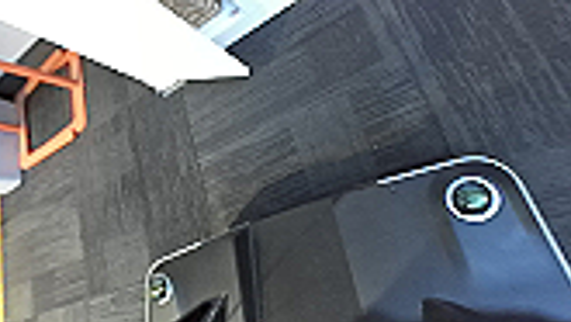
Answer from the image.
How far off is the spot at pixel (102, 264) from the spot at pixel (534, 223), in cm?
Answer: Close to 119.2 cm.
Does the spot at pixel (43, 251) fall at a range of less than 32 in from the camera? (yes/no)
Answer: no
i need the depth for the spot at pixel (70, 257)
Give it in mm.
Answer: It's roughly 1116 mm from the lens.
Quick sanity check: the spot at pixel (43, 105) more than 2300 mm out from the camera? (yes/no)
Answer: no
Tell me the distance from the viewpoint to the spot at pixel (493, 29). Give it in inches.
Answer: It's about 24.7 in away.
